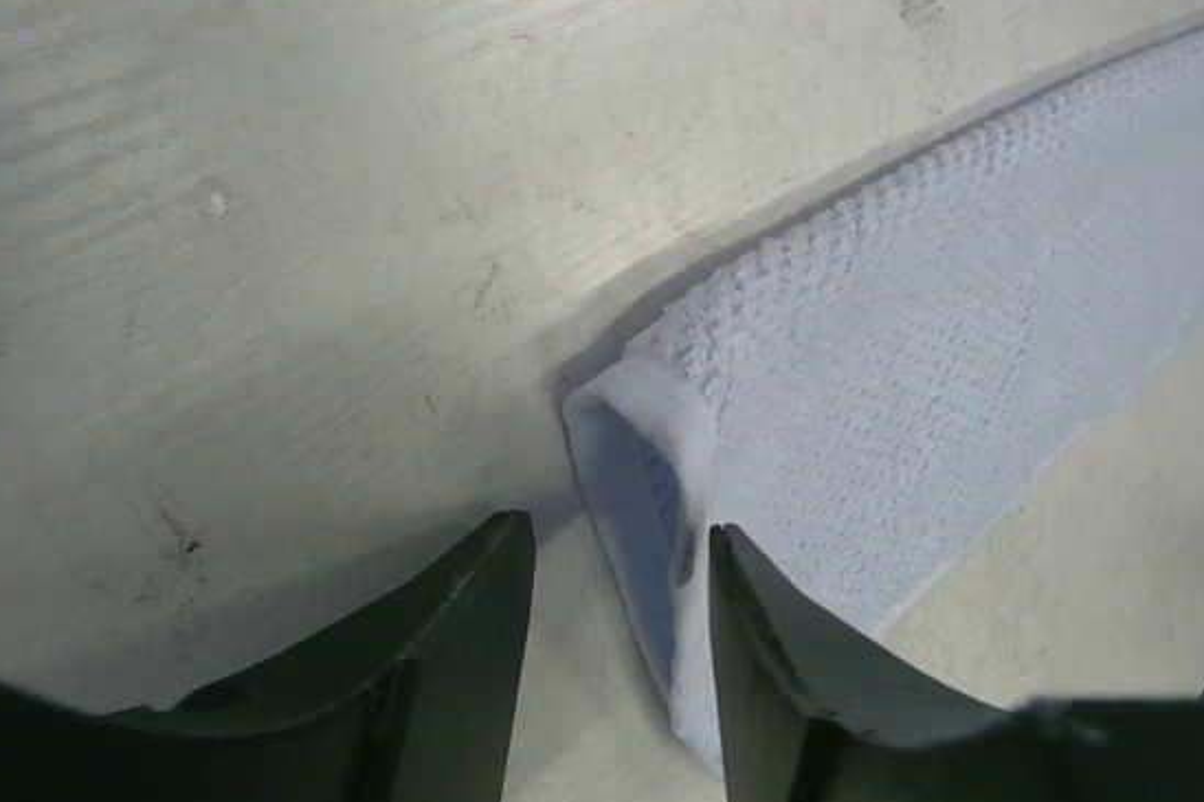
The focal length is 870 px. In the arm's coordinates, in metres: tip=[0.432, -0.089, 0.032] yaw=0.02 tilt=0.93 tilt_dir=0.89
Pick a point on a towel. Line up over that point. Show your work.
Towel: at (857, 396)
Going straight down, the gripper lands at: (559, 515)
Error right in the picture ~ 0.083 m
Error up in the picture ~ 0.013 m
Picture right, in the arm's axes = (cos(yaw), sin(yaw)) = (cos(0.02), sin(0.02)) = (1.000, 0.020)
Picture up, in the arm's axes = (-sin(yaw), cos(yaw)) = (-0.020, 1.000)
Move = error right * picture right + error up * picture up = 0.083 * (1.000, 0.020) + 0.013 * (-0.020, 1.000) = (0.083, 0.015) m
Goal = tip + move = (0.432, -0.089) + (0.083, 0.015) = (0.515, -0.074) m
Distance to move = sqrt(0.083**2 + 0.015**2) = 0.084 m
Lined up before the move (within 0.02 m)? 0.084 >= 0.02, so no
